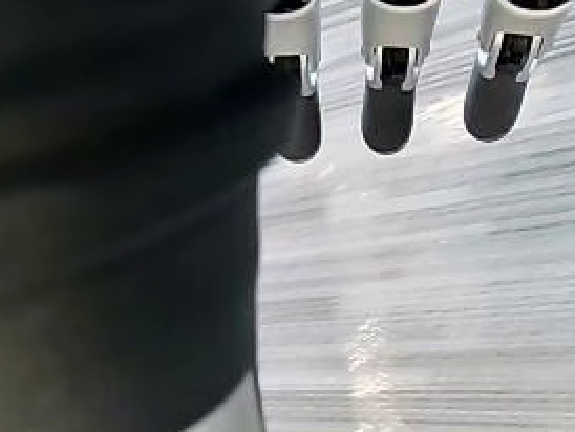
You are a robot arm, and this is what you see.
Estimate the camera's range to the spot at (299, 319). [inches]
28.8 inches
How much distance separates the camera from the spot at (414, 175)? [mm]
644 millimeters
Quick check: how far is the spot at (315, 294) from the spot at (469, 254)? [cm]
18.8 centimeters
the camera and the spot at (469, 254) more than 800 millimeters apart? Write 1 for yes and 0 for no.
0
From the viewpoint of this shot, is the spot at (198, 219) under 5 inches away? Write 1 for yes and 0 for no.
1
